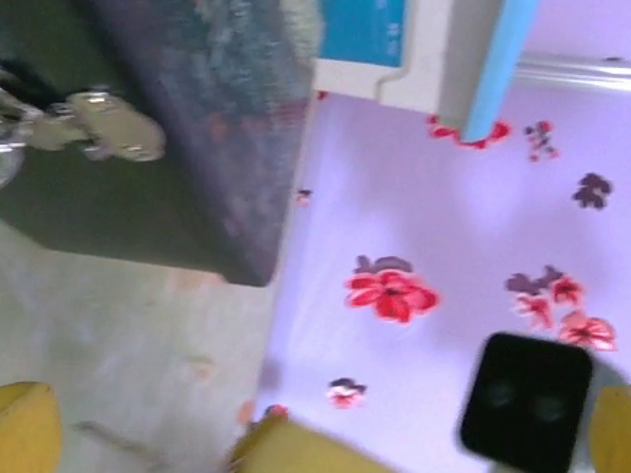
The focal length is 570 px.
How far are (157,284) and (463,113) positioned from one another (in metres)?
0.23

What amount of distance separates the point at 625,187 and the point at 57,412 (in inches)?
32.12

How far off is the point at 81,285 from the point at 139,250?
70mm

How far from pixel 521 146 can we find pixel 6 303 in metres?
0.74

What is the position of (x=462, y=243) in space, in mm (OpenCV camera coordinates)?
(194, 9, 752)

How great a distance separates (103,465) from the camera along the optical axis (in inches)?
11.29

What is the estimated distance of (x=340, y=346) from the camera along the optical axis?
71.5cm

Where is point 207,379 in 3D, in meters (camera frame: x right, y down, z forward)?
(-0.083, 0.109, 0.444)

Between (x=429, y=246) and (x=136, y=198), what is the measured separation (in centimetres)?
64.8

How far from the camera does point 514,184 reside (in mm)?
776

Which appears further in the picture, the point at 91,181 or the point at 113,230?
the point at 113,230

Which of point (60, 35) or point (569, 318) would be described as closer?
point (60, 35)

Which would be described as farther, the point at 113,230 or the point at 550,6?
the point at 550,6

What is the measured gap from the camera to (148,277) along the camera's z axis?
30.6 centimetres

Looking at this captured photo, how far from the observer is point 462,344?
0.70m

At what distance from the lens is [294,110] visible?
7.98 inches

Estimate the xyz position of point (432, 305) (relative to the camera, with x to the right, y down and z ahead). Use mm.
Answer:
(147, 87, 724)

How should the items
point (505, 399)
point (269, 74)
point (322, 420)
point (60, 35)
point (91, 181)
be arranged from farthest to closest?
1. point (322, 420)
2. point (505, 399)
3. point (269, 74)
4. point (91, 181)
5. point (60, 35)

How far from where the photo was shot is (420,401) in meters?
0.68

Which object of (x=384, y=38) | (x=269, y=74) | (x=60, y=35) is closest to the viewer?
(x=60, y=35)

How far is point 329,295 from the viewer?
74.0cm

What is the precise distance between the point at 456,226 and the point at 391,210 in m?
0.09

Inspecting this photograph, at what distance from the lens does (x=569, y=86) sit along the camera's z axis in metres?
0.82
